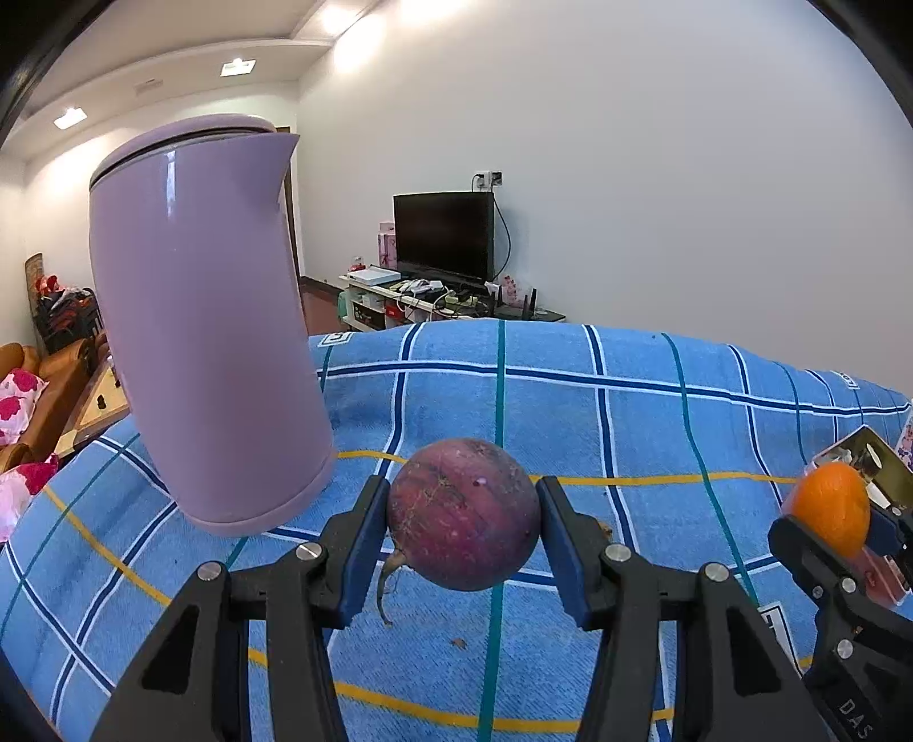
In the real world, how wide is the round purple-red fruit? roughly 4.6cm
What's the depth of the round purple-red fruit in this frame? The round purple-red fruit sits about 9.0cm away.
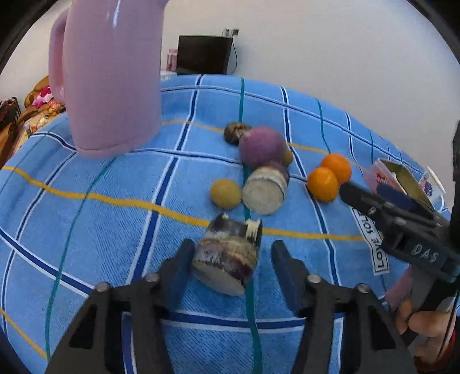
What's the depth of the small yellow fruit at column 226, row 193 in this frame? The small yellow fruit at column 226, row 193 sits about 14.0cm away.
